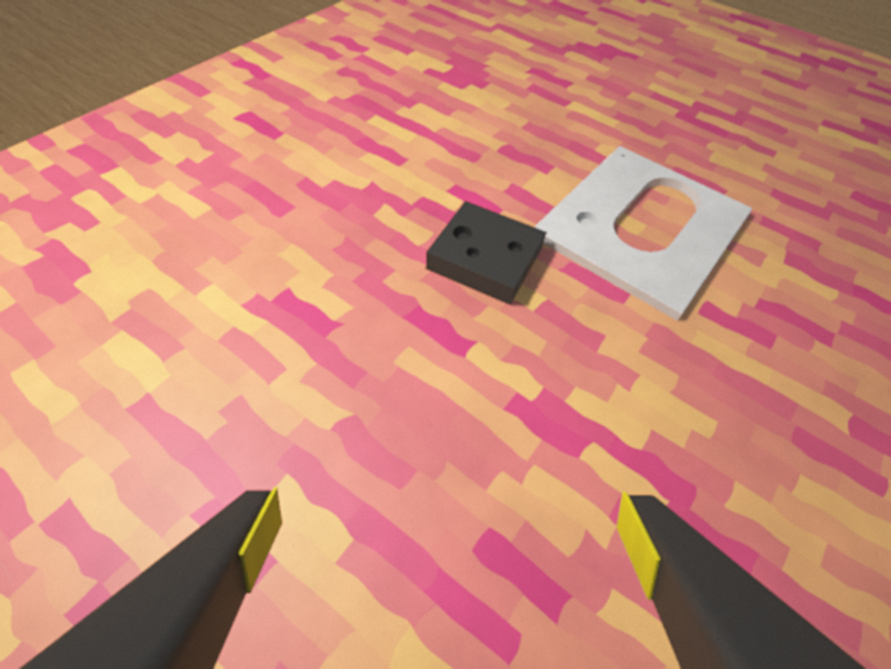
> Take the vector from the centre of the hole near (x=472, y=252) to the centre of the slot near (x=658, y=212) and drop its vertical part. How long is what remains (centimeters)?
16.9 cm.
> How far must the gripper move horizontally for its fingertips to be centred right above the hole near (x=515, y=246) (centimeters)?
23.1 cm.
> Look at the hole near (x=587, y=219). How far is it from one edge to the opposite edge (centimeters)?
1.8 cm.
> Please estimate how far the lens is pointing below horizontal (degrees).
55 deg.
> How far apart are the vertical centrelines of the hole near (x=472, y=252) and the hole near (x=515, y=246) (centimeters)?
3.2 cm.
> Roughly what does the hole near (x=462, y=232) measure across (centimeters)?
1.5 cm.
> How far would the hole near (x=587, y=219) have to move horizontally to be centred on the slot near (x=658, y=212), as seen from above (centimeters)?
6.2 cm.
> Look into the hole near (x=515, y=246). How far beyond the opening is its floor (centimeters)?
0.6 cm.
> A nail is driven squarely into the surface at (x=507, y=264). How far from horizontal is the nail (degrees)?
90 deg.
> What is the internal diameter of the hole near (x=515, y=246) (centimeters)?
1.2 cm.
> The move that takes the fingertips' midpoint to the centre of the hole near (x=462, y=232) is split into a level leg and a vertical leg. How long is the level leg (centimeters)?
23.7 cm.
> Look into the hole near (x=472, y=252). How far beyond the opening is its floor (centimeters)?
0.6 cm.
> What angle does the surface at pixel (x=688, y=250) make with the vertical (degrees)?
90 deg.
